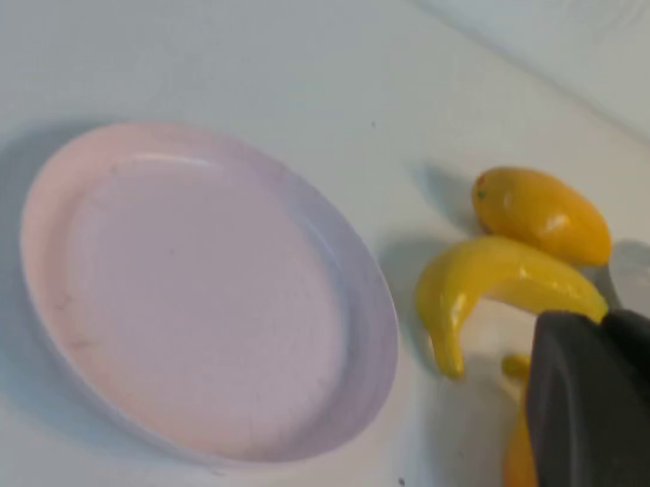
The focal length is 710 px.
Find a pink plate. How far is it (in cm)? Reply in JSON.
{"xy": [201, 287], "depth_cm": 33.8}
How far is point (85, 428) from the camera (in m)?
0.267
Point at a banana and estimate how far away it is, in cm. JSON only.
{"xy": [490, 281], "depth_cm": 42.1}
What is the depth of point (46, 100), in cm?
36.1
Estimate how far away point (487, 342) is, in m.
0.443
